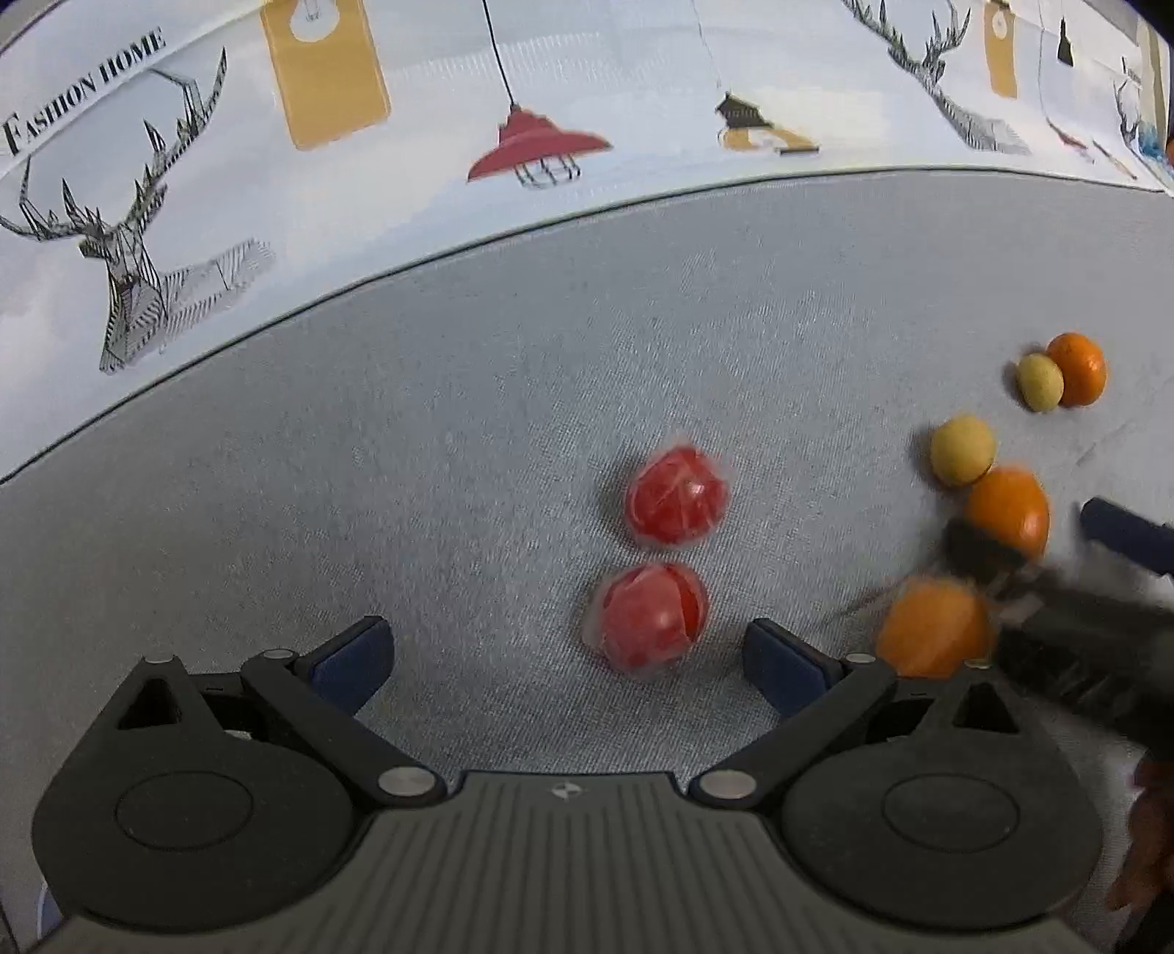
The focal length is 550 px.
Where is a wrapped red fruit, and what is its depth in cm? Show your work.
Position in the image: (647, 618)
Edge pixels: (605, 659), (690, 569)
Size in the image = sqrt((690 - 605)^2 + (659 - 569)^2) = 124 px
Physical size ≈ 3.2 cm
Distance from the camera = focal length * physical size / size in the image = 550 * 3.2 / 124 = 14.2 cm
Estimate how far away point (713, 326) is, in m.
0.199
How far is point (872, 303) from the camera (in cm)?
20.3
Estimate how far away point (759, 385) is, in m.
0.187
